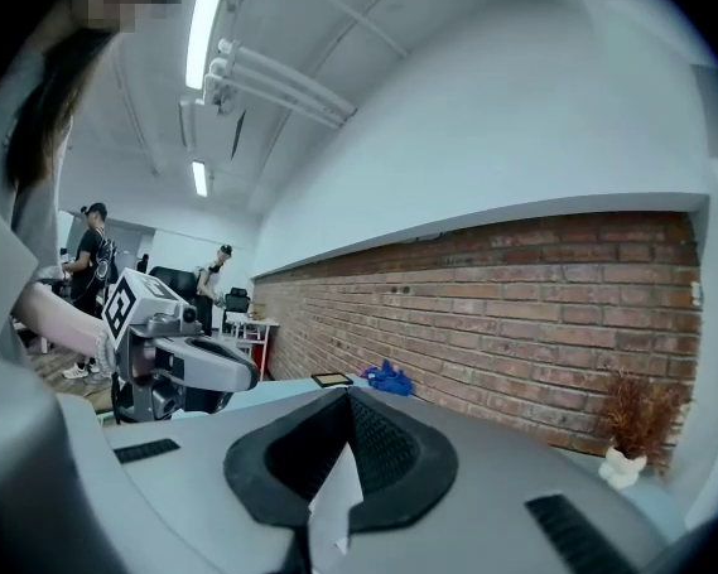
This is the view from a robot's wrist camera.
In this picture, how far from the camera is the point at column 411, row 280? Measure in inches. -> 33.5 inches
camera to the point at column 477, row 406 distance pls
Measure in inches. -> 20.5 inches
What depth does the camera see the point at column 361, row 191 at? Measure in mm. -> 1065 millimeters
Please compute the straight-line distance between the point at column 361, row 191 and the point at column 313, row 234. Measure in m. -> 0.587 meters
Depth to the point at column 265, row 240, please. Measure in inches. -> 126.8 inches
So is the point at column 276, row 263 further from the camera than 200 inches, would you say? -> No
